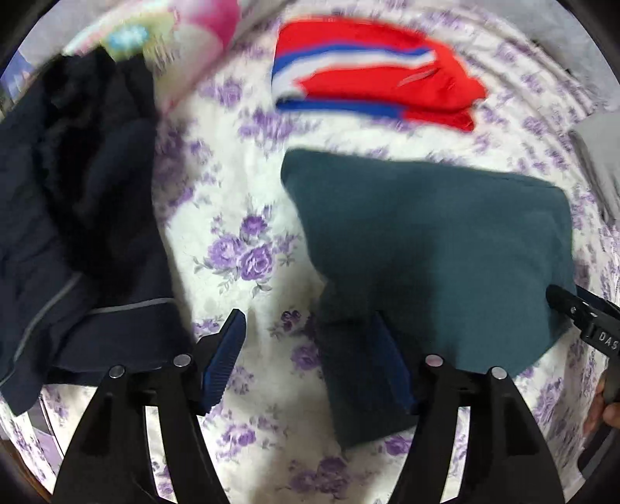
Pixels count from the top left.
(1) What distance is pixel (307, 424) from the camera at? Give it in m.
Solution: It's roughly 0.113m from the lens.
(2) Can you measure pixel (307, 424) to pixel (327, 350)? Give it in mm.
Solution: Straight line: 49mm.
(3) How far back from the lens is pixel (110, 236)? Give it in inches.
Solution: Pixel (110, 236) sits about 3.5in away.
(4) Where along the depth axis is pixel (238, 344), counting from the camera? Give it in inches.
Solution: 4.1in from the camera.
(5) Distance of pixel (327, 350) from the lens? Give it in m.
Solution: Somewhere near 0.122m.
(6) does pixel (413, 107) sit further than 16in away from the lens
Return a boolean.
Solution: false
